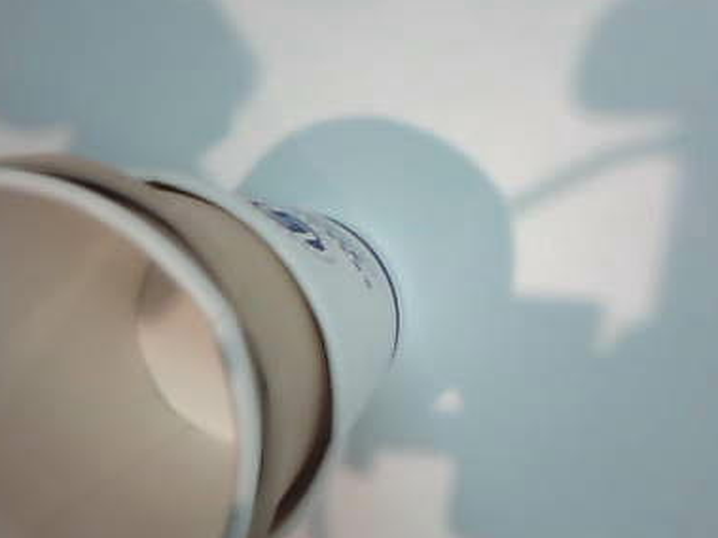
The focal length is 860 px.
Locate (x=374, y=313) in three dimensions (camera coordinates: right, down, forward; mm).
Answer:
(3, 10, 185)

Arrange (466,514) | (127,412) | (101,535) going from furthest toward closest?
(466,514), (127,412), (101,535)

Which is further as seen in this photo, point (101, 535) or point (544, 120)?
point (544, 120)

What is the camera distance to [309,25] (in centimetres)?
22.1

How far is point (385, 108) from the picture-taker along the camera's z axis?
0.217 m

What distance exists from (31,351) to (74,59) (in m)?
0.117

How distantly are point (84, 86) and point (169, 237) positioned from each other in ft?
0.500

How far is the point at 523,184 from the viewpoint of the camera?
0.684 feet

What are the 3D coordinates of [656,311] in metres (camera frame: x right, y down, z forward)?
(0.069, 0.010, 0.202)

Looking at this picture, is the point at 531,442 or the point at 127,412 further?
the point at 531,442

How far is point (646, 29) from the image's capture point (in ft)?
0.650

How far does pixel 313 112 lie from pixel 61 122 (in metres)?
0.077

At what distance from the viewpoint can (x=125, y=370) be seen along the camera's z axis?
6.90 inches

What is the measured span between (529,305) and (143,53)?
123mm

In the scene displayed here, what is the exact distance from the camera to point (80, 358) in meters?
0.164

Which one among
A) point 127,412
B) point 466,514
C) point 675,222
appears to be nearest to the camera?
point 127,412

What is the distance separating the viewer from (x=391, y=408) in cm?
22.4

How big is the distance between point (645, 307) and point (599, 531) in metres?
0.056

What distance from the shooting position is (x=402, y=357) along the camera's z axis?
0.221m

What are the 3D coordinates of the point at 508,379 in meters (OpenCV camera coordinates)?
(0.037, 0.027, 0.214)

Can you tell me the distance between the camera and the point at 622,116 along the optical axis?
0.660 feet

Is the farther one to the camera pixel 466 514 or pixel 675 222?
pixel 466 514

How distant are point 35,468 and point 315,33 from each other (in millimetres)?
127
